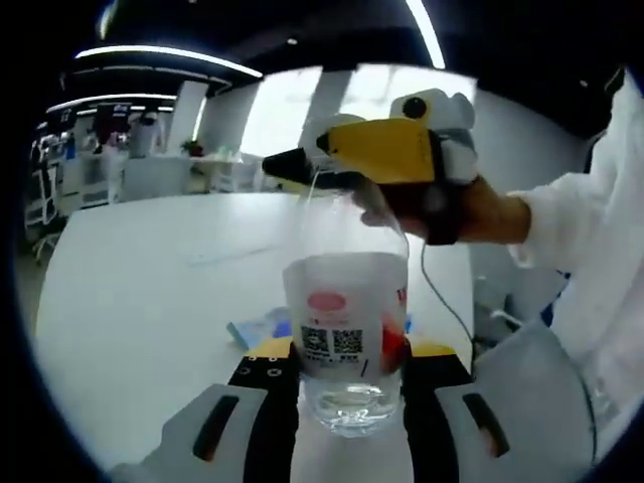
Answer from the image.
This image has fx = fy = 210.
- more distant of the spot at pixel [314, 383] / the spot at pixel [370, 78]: spot at pixel [370, 78]
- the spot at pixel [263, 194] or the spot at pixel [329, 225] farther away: spot at pixel [263, 194]
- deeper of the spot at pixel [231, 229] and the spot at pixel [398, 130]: spot at pixel [231, 229]
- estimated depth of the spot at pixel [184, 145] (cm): 237.8
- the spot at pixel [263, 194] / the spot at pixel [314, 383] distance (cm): 119.6
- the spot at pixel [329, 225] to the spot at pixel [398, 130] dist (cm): 4.1
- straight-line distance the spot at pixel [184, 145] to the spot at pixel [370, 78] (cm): 297.8
